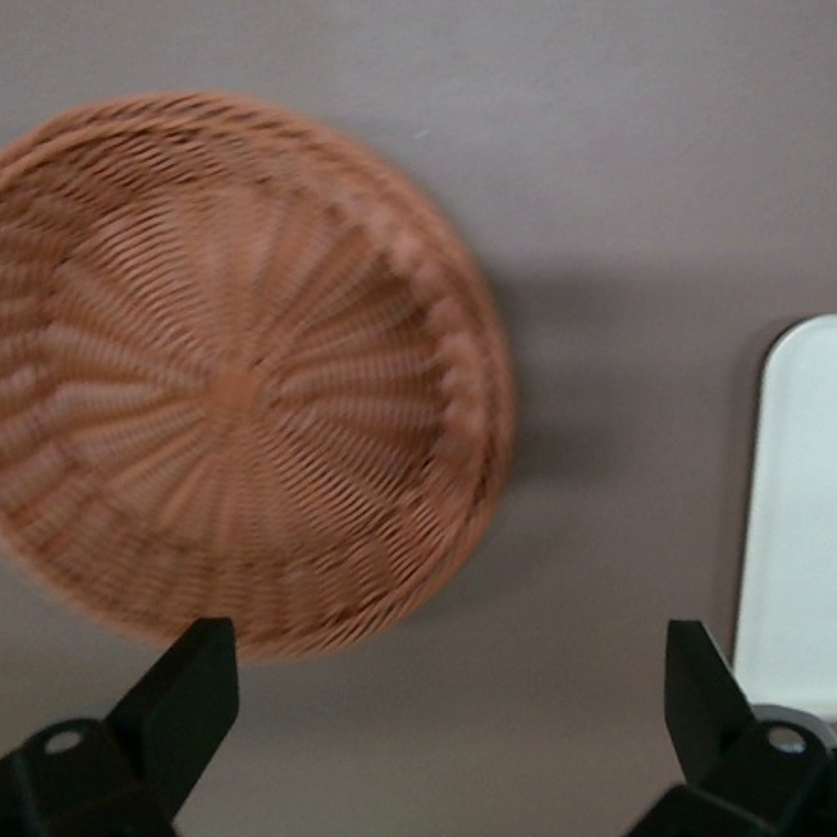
Estimate how far the basket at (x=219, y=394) sits to the left or right of the gripper tips.
149 mm to the left.

What is the forward (approach-axis) distance from the jaw tips to the basket?
About 248 mm.

wrist camera vertical offset from the gripper axis to the basket
12 mm up.

